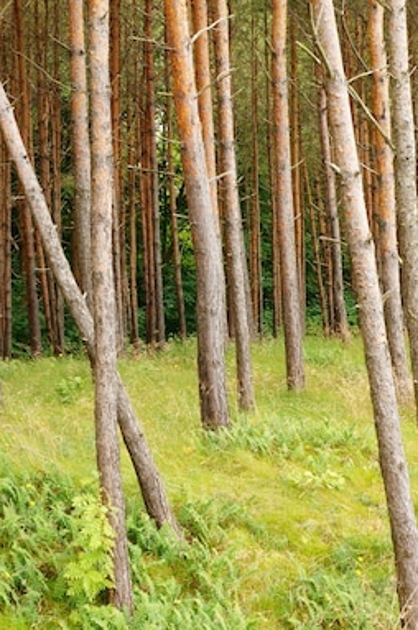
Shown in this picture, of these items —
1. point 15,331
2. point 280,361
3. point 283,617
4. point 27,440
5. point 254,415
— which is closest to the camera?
point 283,617

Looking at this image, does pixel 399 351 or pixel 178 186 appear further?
pixel 178 186

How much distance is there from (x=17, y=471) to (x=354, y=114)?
13.4 metres

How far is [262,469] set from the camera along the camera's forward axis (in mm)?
7973

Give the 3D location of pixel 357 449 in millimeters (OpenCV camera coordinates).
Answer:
(1473, 1327, 8680)

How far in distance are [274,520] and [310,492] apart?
2.55 ft

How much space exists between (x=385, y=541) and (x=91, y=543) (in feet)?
8.84

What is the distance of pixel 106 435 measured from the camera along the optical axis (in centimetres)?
529

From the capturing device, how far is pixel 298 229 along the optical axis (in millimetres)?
22913

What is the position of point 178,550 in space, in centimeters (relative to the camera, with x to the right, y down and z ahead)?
(-21, 162, 611)

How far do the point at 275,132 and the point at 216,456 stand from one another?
15.0 feet

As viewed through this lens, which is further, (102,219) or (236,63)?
(236,63)

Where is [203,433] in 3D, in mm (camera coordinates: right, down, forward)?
(-59, 1175, 8714)

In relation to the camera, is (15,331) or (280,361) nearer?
(280,361)

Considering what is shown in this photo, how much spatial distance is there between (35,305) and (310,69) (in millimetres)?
10410

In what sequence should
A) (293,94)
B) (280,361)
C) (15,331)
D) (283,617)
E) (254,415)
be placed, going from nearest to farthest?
(283,617)
(254,415)
(280,361)
(293,94)
(15,331)

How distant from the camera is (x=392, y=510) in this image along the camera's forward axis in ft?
16.9

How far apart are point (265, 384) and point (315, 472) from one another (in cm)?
428

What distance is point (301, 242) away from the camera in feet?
73.2

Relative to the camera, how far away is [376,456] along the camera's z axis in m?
8.54

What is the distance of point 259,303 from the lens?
2549 cm

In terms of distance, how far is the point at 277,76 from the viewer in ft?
35.1

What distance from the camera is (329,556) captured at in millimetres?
6573
